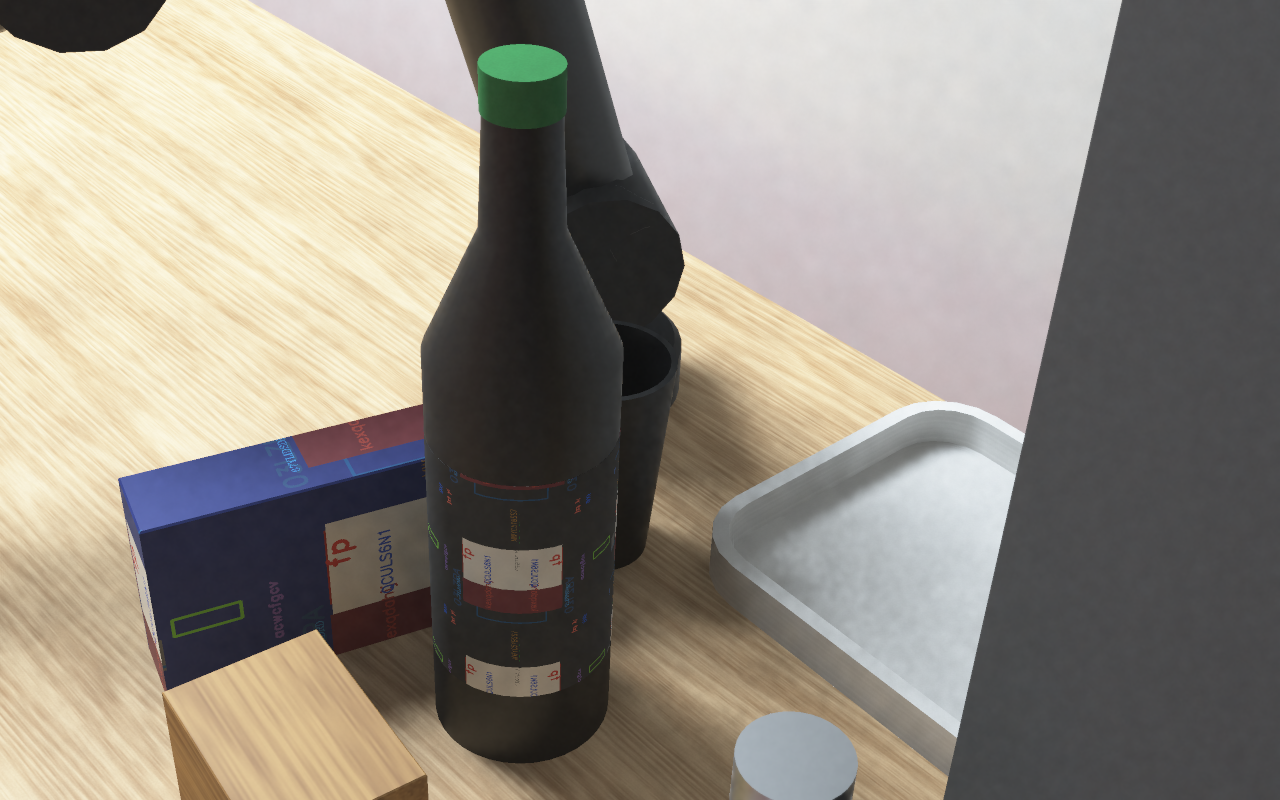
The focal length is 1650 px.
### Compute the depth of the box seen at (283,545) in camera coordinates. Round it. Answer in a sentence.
The z-distance from the camera to the box seen at (283,545) is 69 cm.

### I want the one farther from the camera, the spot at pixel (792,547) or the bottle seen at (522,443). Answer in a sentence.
For the spot at pixel (792,547) versus the bottle seen at (522,443), the deeper object is the spot at pixel (792,547).

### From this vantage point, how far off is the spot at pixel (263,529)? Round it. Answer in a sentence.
The distance between the lens and the spot at pixel (263,529) is 68 cm.

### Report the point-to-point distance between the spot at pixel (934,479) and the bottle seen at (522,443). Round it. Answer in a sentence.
The distance of the spot at pixel (934,479) from the bottle seen at (522,443) is about 33 cm.

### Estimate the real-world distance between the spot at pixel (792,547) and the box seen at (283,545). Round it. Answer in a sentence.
A straight line from the spot at pixel (792,547) to the box seen at (283,545) would be 25 cm long.

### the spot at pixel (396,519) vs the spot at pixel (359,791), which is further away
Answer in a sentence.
Ranking the spot at pixel (396,519) and the spot at pixel (359,791) by depth, the farther comes out as the spot at pixel (396,519).

